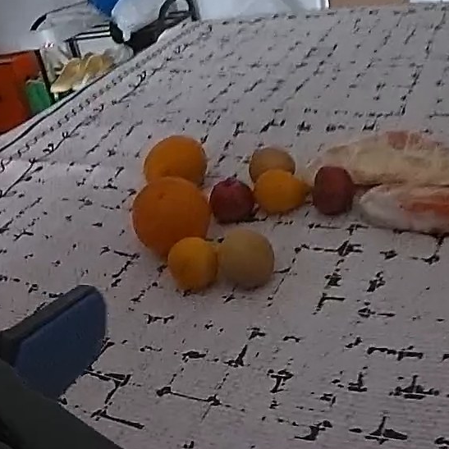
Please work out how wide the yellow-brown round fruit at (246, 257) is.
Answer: Just about 0.026 m.
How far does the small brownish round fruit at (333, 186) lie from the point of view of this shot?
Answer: Estimated at 0.318 m.
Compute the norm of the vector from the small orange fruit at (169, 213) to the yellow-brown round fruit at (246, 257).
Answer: ~0.050 m
